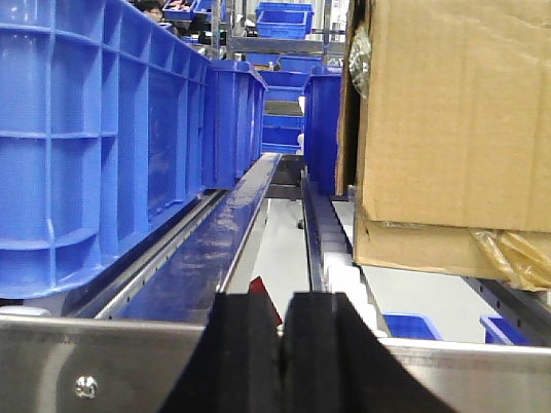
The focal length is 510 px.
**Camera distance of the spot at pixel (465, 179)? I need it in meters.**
It's 0.336 m away.

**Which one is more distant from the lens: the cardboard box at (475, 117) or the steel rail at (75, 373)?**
Farther: the cardboard box

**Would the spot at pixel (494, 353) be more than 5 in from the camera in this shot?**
Yes

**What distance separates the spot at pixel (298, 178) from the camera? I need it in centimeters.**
109.4 cm.

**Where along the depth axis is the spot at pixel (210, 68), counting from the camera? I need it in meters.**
The camera is 0.633 m from the spot at pixel (210, 68).

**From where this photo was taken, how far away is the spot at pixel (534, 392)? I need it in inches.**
Approximately 7.7 in.

